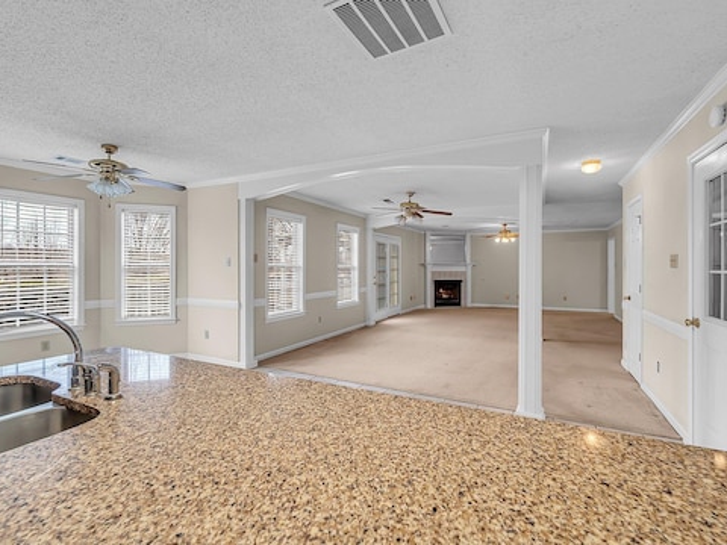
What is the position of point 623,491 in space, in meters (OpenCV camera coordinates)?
(0.48, 0.40, 0.70)

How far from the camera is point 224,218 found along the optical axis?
4937 millimetres

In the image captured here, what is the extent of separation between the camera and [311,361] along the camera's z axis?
5.12 m

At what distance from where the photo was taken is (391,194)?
228 inches

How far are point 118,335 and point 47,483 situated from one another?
488cm

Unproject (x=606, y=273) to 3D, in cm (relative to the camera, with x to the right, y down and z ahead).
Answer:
(630, 1, 981)

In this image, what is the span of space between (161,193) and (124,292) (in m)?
1.40

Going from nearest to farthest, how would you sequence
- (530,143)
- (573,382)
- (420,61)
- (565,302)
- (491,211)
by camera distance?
(420,61)
(530,143)
(573,382)
(491,211)
(565,302)

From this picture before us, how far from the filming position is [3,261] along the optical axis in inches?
159

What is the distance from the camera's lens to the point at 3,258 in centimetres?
404

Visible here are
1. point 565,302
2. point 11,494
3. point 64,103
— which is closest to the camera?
point 11,494

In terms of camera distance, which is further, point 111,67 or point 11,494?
point 111,67

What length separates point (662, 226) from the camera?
3262 mm

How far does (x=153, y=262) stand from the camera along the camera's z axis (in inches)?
200

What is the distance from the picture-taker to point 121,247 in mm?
4910

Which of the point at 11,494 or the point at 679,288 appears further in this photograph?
the point at 679,288

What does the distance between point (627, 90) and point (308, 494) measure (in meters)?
2.92

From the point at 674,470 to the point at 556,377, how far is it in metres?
3.90

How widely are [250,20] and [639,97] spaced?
8.12 ft

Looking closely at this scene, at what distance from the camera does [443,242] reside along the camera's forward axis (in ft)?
37.9

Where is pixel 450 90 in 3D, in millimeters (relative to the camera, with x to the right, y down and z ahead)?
(554, -1163, 2411)

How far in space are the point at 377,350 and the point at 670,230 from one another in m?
3.78

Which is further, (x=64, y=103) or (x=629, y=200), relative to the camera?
(x=629, y=200)
